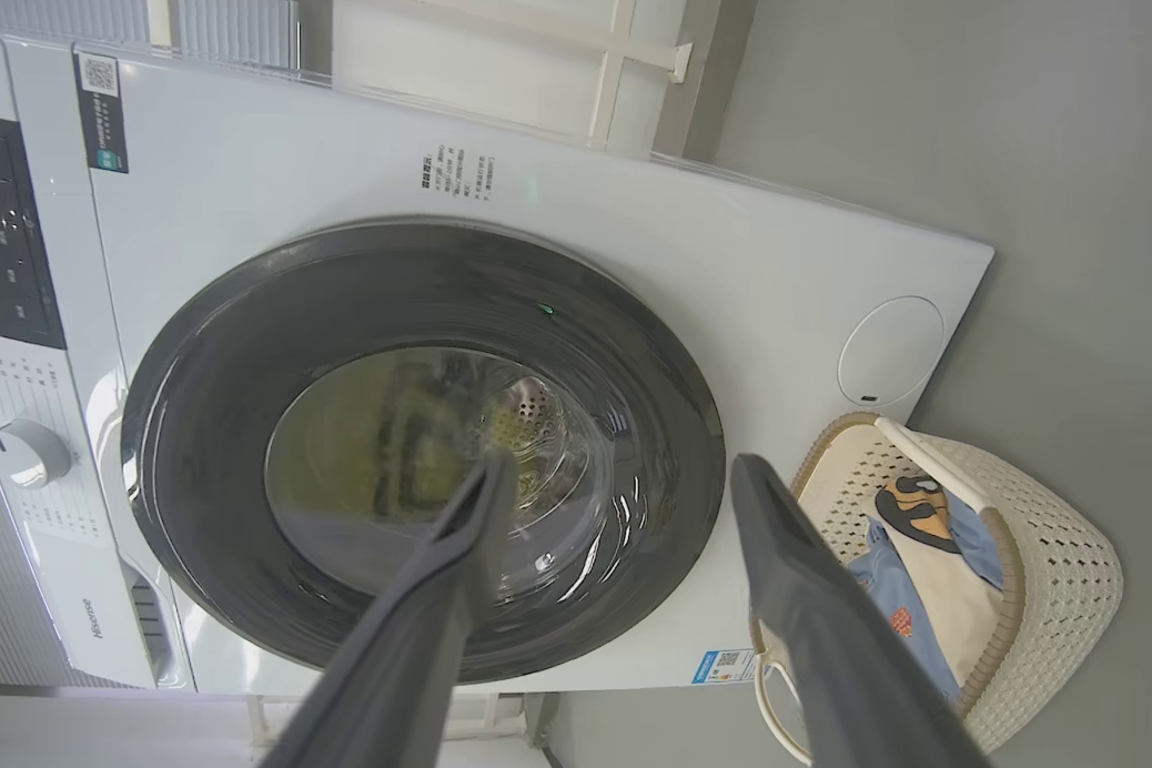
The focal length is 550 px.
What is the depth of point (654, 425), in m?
0.449
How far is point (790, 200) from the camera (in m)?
0.415
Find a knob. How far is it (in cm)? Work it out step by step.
Location: (29, 453)
Opposite edges: (11, 420), (43, 485)
Span in pixels = sqrt((43 - 11)**2 + (485 - 420)**2) = 72 px
Actual span ~ 5.4 cm
Distance from the camera = focal length * actual span / span in pixels = 550 * 5.4 / 72 = 41.2 cm
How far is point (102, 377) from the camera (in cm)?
40.0
